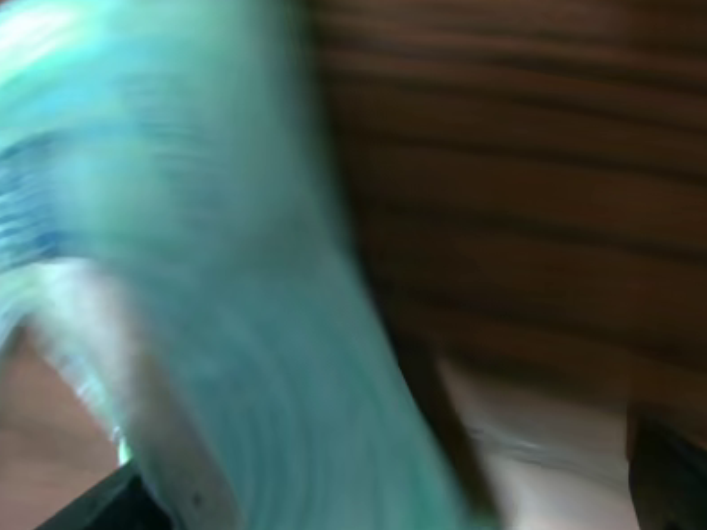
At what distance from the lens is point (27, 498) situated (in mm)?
132

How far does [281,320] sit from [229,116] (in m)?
0.035

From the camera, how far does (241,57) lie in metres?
0.098

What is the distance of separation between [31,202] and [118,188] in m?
0.017

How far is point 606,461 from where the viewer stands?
0.098m

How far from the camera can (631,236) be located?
0.091 metres

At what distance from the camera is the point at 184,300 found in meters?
0.091

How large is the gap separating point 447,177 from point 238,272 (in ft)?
0.124

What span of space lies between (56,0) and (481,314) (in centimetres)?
9.2

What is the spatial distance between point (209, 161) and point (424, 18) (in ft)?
0.139

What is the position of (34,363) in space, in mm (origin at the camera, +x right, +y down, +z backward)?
(-67, 21, -125)

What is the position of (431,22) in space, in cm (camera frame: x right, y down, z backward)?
(1.3, -4.0, -9.5)

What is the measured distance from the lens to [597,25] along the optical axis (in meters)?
0.088

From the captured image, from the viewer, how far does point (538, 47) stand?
0.299 ft

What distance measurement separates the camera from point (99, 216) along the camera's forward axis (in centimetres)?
9.8

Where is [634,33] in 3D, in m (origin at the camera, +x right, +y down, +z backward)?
(0.044, -0.036, -0.087)

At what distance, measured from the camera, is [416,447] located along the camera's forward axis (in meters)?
0.103
